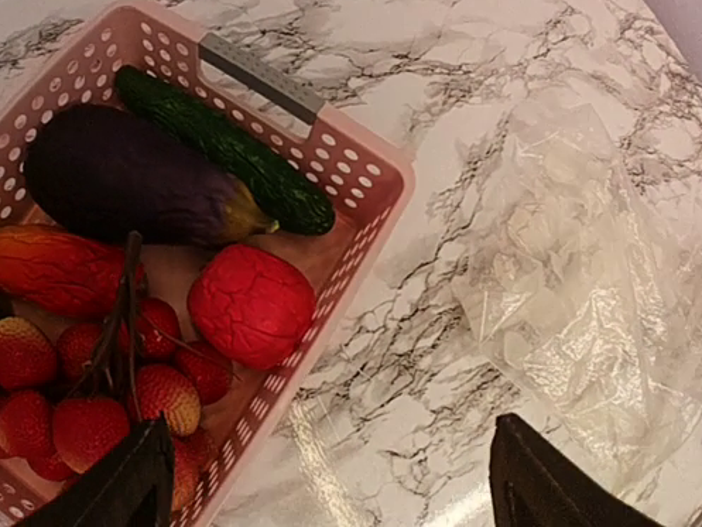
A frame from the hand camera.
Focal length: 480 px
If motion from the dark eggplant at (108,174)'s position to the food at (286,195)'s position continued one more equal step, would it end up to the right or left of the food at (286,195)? Right
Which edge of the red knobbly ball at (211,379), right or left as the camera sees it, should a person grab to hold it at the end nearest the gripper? Right
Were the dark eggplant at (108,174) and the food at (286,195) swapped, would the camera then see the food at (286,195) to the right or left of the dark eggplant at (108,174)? Left
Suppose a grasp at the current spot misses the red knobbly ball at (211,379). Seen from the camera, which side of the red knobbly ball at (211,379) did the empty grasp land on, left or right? Right
